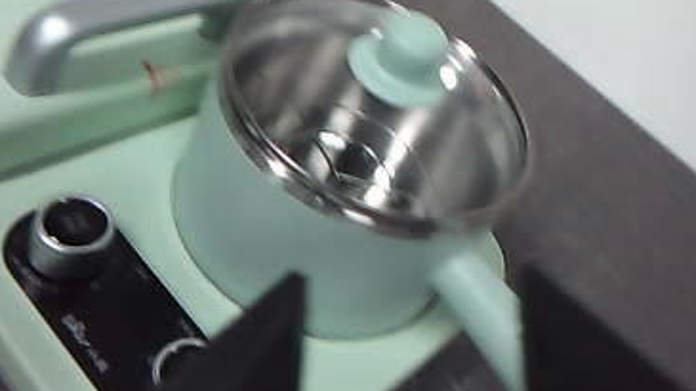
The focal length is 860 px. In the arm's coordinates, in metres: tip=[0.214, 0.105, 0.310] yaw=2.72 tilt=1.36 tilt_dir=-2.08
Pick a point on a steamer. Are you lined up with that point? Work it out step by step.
Steamer: at (262, 210)
Spot straight below the gripper: below the image
Gap right in the image ≈ 0.000 m
Gap up in the image ≈ 0.188 m
Image right, in the arm's axes = (cos(yaw), sin(yaw)) = (cos(2.72), sin(2.72)) = (-0.912, 0.409)
Image up, in the arm's axes = (-sin(yaw), cos(yaw)) = (-0.409, -0.912)
Move = gap right * image right + gap up * image up = 0.000 * (-0.912, 0.409) + 0.188 * (-0.409, -0.912) = (-0.077, -0.171) m
Target = tip + move = (0.214, 0.105) + (-0.077, -0.171) = (0.137, -0.066) m
Length of the move = sqrt((-0.077)^2 + (-0.171)^2) = 0.188 m
Lined up (within 0.02 m)? 0.188 >= 0.02, so no
